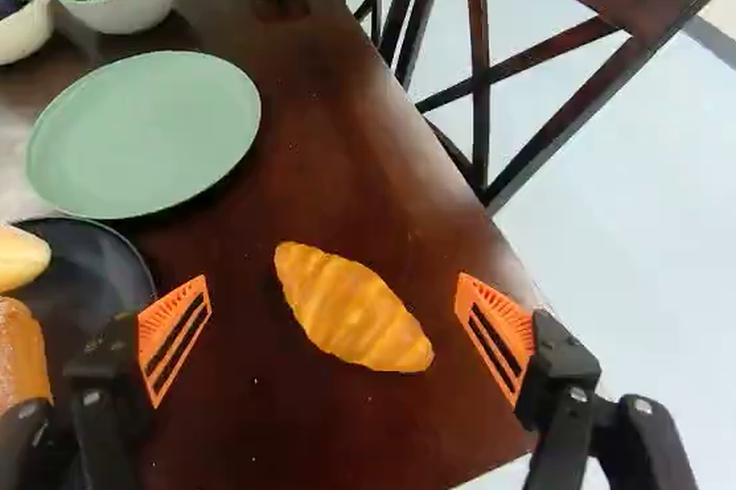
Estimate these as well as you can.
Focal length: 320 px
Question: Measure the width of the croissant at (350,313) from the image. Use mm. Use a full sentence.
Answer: The croissant at (350,313) is roughly 66mm across.

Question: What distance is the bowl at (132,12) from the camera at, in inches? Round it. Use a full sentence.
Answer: The depth of the bowl at (132,12) is 16in.

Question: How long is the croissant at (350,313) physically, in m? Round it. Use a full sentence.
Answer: At its longest, the croissant at (350,313) measures roughly 0.13m.

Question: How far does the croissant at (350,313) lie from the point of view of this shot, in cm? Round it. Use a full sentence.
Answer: Seen from the camera, the croissant at (350,313) lies at a depth of 22cm.

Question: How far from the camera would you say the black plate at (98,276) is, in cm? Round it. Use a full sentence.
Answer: Measured from the camera, the black plate at (98,276) is 28cm away.

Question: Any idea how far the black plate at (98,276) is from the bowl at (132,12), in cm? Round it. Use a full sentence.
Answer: The estimated distance from the bowl at (132,12) to the black plate at (98,276) is 34cm.

